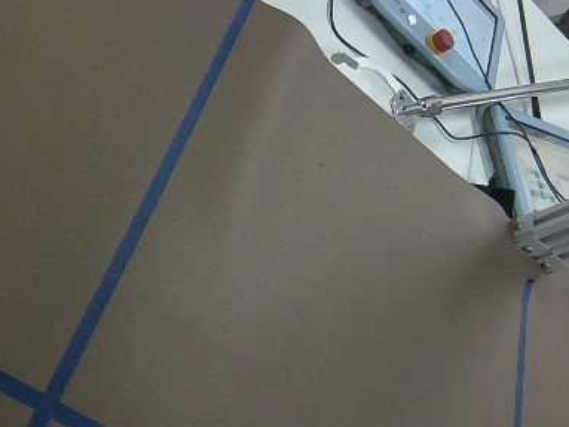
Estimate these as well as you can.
Q1. Find which of point (488, 101) and point (433, 396) lies farther from the camera.
A1. point (488, 101)

Q2. Is point (480, 421) at less than 1000 mm from the camera?
A2. yes

Q3. Given point (39, 377) and point (101, 17), return the one closer to the camera.
A3. point (39, 377)

